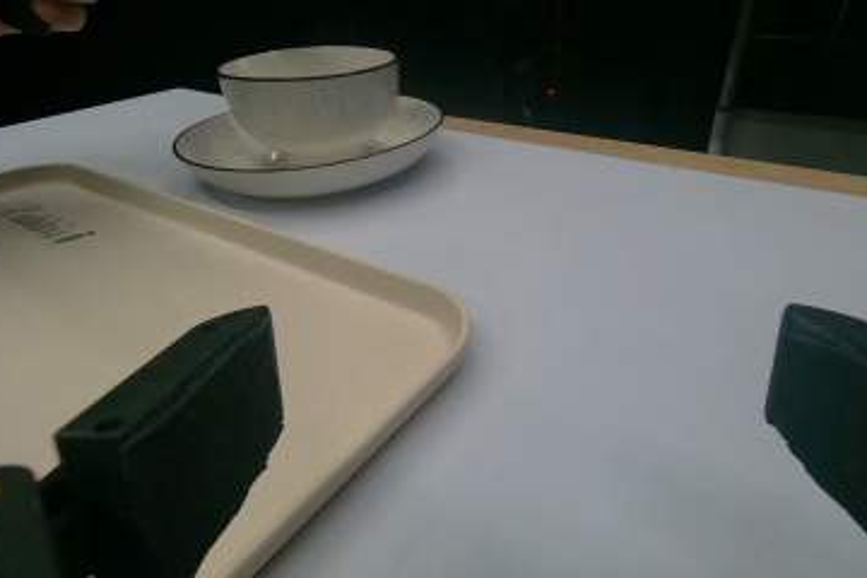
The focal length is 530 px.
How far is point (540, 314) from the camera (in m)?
0.22
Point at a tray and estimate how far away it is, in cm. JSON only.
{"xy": [107, 263], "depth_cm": 26.5}
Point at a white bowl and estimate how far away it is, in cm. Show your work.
Position in the image: (309, 95)
Edge pixels: (227, 99), (393, 99)
Apparent size = 393 - 227 = 166 px
Real size: about 10.0 cm
Distance from the camera = focal length * real size / apparent size = 530 * 10.0 / 166 = 31.9 cm
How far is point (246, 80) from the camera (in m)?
0.30
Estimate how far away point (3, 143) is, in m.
0.44
